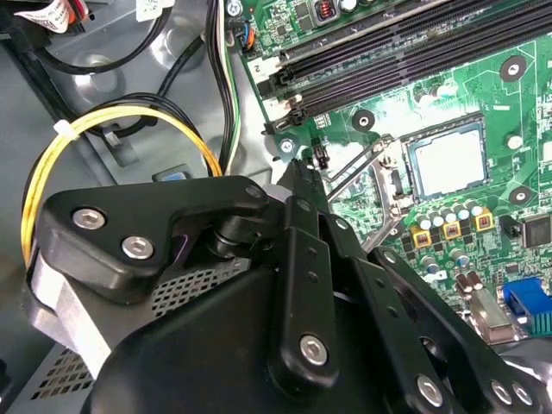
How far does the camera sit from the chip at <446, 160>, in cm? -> Maybe 18.5 centimetres.
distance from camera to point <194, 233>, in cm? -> About 10.0 centimetres from the camera.
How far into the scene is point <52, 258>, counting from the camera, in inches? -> I'd estimate 2.7 inches.
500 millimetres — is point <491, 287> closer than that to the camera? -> yes
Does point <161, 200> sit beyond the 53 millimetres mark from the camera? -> yes
